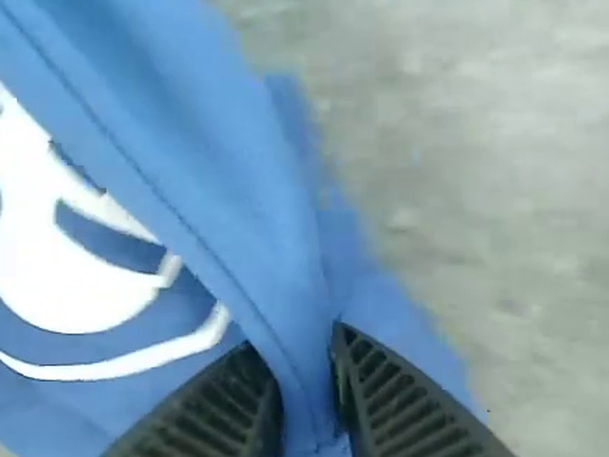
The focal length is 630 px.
The distance between the lens and point (367, 407) is 0.11 m.
As for point (405, 142) and point (256, 379), the farther away is point (405, 142).
The estimated depth of point (455, 453) from the camera is 0.09 m.
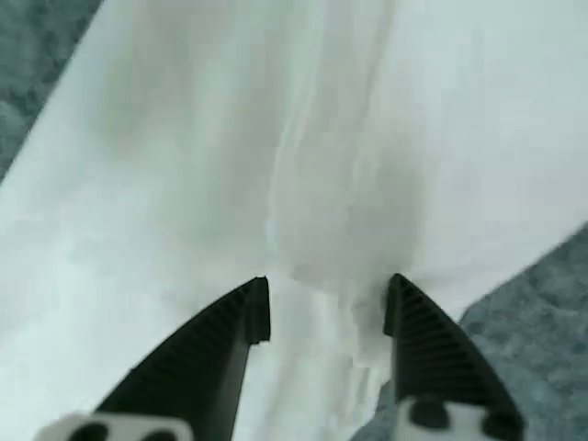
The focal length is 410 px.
The distance between the lens and point (85, 231) is 0.14 m.
As for point (190, 314) and point (297, 53), the farther away is point (190, 314).
The estimated depth of point (168, 309) from the camera is 0.15 m.
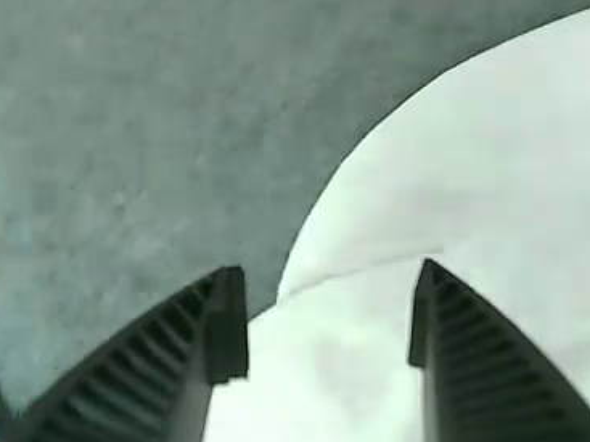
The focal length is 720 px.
The distance between the lens and point (100, 441) is 0.09 m.
As for point (180, 325) and point (275, 402), the farther away is point (275, 402).
The estimated depth of point (106, 52) from the camera is 0.34 m.
